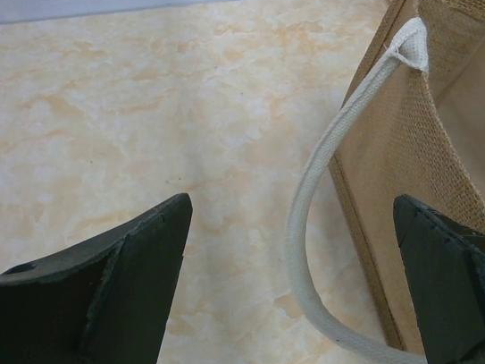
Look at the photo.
Does the pale strap handle at (407, 48) need moving right or left to be centred horizontally in the frame?
left

are your jaws right of the bag at (439, 138)?
No.

Vertically in the image, from the pale strap handle at (407, 48) to the bag at (439, 138): up or down?
down

